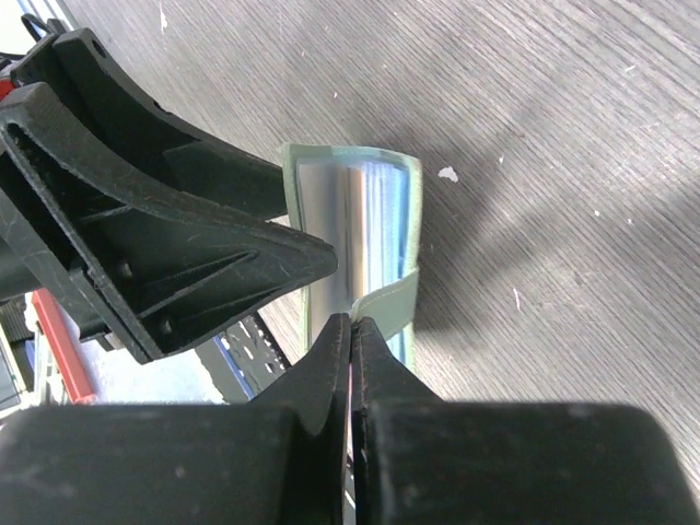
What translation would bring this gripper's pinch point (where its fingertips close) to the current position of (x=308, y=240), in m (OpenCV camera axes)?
(-0.016, -0.029, 0.037)

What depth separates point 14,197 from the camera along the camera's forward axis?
0.144 meters

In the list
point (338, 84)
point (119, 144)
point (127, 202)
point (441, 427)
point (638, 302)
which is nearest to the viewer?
point (441, 427)

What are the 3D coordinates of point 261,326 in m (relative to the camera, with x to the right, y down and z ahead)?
(-0.066, 0.048, 0.360)

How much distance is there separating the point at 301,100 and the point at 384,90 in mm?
63

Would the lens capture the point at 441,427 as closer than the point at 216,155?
Yes

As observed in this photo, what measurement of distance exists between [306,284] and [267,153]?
0.477 ft

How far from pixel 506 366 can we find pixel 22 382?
12.965 ft

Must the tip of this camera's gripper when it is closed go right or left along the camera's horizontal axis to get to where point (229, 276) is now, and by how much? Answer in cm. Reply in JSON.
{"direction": "left", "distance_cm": 4.6}

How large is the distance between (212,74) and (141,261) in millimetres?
215

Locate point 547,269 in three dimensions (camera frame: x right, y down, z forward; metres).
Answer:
(0.083, 0.003, 0.196)

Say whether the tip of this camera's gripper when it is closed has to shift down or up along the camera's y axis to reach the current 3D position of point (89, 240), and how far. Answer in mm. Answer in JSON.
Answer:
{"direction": "up", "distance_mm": 27}

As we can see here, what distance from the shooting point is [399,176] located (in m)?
0.185

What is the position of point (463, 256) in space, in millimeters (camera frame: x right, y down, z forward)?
(54, -3, 223)

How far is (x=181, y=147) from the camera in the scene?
0.209 metres

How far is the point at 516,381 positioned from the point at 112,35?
17.59 inches

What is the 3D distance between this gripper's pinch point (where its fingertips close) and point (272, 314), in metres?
0.206

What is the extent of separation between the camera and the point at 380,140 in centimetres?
24.3

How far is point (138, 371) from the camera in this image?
564 millimetres

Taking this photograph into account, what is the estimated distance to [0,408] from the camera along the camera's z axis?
10.541 ft

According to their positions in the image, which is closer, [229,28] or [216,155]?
[216,155]

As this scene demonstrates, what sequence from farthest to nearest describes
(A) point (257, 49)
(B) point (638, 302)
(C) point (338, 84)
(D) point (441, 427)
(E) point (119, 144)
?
(A) point (257, 49) > (C) point (338, 84) > (E) point (119, 144) > (B) point (638, 302) > (D) point (441, 427)

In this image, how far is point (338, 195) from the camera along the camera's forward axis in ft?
0.642

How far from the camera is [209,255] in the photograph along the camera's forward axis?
17.4 cm

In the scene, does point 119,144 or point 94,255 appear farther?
point 119,144

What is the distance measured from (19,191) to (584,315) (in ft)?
0.675

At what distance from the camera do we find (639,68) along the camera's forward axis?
0.520ft
